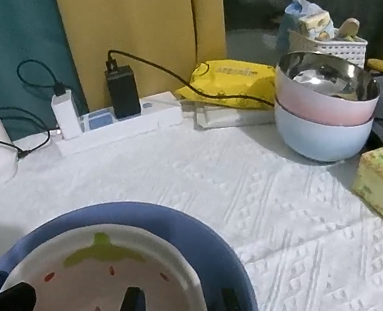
Relative to the camera, the plate at (224,258) sits at a depth of 153 millimeters.
Straight-line distance, the bowl at (105,288) to the spot at pixel (33,132): 380 millimeters.
The distance from the camera to the bowl at (105,288) is 181 millimeters.
Looking through the camera, the spot at pixel (66,74) is about 453 millimeters away.
The vector from the plate at (224,258) to the spot at pixel (217,137) has a length of 265 millimeters.
Relative to the camera, the spot at pixel (33,132) sits at a depth of 468 millimeters.
Seen from the camera, the spot at pixel (217,137) lies at a depth of 405 millimeters.
